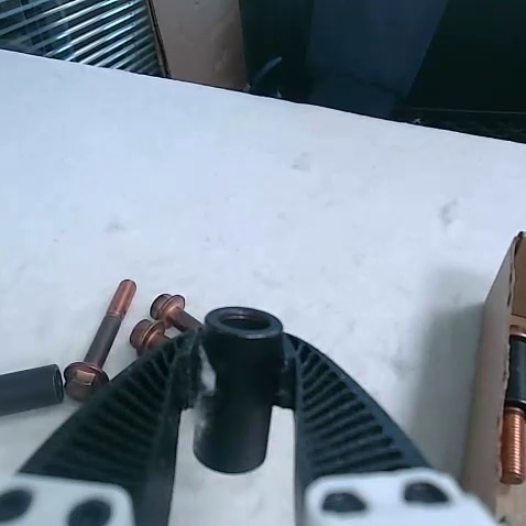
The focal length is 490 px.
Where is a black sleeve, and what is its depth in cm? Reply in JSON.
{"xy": [238, 390], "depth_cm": 12.6}
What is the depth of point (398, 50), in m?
0.507
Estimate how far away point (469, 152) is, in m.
0.393
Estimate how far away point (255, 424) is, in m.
0.131
